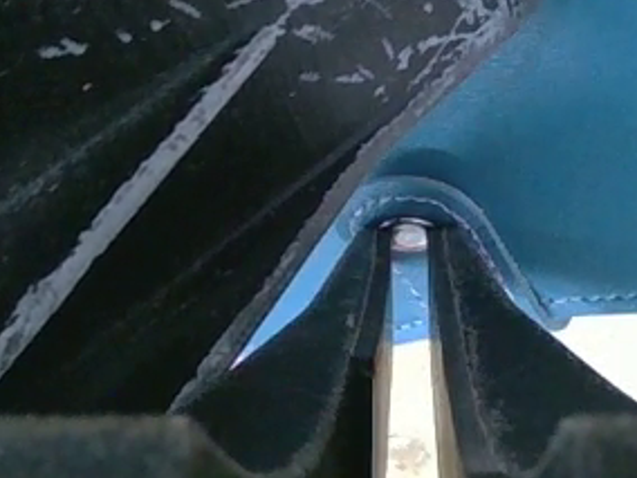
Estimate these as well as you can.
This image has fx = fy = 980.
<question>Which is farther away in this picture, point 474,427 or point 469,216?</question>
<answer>point 469,216</answer>
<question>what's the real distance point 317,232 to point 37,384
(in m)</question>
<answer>0.030</answer>
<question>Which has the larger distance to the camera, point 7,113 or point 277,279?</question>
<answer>point 277,279</answer>
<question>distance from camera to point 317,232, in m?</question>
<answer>0.099</answer>
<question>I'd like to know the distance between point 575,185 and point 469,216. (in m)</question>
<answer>0.018</answer>
